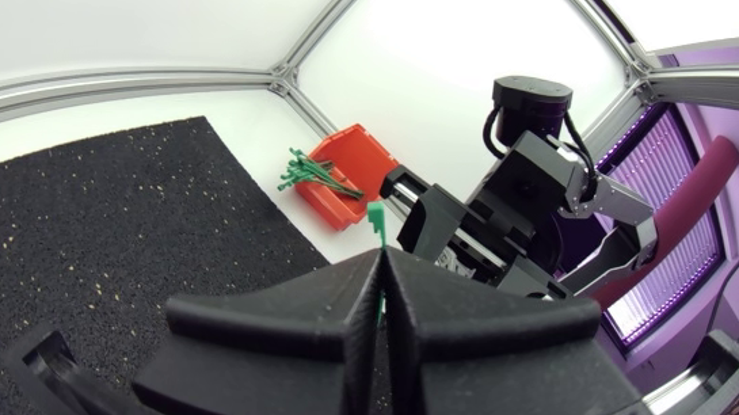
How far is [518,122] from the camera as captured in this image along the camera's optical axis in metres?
0.212

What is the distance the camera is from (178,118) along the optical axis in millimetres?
447

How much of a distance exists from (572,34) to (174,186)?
2.975 ft

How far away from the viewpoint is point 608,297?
5.596ft

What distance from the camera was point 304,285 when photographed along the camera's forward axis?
62mm

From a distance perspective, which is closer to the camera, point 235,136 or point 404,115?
point 235,136

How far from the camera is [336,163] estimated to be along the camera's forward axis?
0.739 metres

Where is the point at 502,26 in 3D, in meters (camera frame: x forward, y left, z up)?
(0.615, -0.331, 0.443)

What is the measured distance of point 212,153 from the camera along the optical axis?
447mm

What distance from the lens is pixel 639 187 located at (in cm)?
192.4

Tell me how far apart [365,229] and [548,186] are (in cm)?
52.4

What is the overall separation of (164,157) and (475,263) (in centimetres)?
41.5

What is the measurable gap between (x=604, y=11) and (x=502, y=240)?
796 millimetres

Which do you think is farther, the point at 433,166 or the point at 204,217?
the point at 433,166

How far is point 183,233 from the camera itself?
0.328 m

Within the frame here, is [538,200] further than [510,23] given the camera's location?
No

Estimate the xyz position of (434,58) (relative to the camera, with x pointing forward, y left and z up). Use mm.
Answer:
(695, -163, 370)

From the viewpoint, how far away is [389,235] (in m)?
0.731

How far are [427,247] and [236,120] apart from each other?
1.791 feet

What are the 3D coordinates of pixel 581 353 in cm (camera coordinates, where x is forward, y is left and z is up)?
(3.5, -3.2, -2.4)

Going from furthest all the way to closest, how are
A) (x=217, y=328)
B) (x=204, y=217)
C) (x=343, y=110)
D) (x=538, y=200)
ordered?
(x=343, y=110)
(x=204, y=217)
(x=538, y=200)
(x=217, y=328)

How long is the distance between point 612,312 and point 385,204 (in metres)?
3.004

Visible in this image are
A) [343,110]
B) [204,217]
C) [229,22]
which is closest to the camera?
[204,217]
